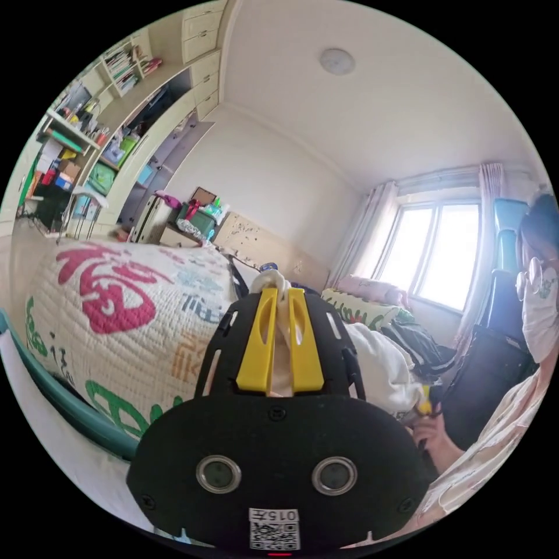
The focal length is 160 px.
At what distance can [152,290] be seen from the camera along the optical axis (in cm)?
25.6

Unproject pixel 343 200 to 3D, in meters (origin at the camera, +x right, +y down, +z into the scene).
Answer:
(1.392, -1.923, 3.266)

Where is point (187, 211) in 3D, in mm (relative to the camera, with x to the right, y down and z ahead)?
(-1414, -1109, 2052)

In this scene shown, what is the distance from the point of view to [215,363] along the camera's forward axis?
0.069m

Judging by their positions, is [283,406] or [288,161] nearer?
[283,406]

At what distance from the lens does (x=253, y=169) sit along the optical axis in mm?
2567

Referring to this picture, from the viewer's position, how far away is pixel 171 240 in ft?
6.031

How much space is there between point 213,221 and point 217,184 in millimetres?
801

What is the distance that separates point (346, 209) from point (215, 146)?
9.942ft

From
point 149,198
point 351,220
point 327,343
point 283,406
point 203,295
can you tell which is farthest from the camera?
point 351,220

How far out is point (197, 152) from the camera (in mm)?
2127

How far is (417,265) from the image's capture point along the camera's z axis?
6.751ft

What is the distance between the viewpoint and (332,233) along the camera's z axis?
3.369 m

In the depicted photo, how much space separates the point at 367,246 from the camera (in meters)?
2.584

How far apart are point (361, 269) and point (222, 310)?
8.840 feet

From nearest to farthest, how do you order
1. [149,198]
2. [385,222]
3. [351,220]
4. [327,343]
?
1. [327,343]
2. [149,198]
3. [385,222]
4. [351,220]

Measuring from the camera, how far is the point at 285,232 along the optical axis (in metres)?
3.071

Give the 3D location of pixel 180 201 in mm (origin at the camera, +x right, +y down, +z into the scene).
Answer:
(-1740, -1439, 2257)

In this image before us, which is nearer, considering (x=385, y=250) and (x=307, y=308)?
(x=307, y=308)

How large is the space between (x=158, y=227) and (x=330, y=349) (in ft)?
9.416

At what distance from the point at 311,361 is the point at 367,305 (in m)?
1.694

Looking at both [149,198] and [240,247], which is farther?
[240,247]

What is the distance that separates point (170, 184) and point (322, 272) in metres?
3.469
